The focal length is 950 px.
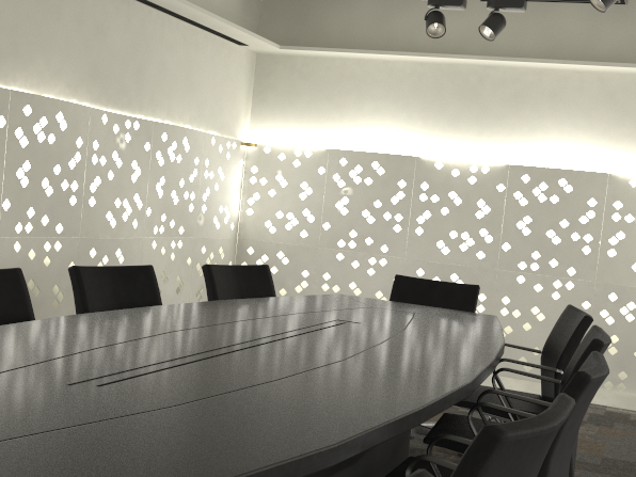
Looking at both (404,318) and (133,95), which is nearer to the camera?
(404,318)

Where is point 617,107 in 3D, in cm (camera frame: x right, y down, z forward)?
(181, -80, 569)

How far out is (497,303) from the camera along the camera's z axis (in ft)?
19.1

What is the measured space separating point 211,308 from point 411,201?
114 inches

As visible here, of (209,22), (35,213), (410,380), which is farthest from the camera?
(209,22)

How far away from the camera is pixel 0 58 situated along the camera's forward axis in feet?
13.9

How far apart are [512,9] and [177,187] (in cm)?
231

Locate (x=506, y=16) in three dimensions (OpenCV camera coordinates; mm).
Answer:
(1182, -1391, 5937)

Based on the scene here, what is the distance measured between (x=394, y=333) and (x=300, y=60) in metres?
3.65

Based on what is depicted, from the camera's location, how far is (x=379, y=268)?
6.11 metres

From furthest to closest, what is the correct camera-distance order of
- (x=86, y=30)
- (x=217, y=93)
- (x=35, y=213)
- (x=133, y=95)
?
(x=217, y=93), (x=133, y=95), (x=86, y=30), (x=35, y=213)

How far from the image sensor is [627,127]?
5.67 metres

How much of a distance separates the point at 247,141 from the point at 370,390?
4579 millimetres

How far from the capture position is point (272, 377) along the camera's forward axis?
2.18m

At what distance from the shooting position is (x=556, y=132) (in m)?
5.82

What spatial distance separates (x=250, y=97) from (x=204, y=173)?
2.84ft

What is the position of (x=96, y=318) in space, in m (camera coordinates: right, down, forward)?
(-0.65, 0.24, 2.82)

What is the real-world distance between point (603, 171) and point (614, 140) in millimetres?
196

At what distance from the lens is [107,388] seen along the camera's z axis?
74.9 inches

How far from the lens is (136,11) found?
5.15m

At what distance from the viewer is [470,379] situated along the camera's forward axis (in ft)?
7.92

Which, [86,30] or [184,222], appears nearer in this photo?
[86,30]
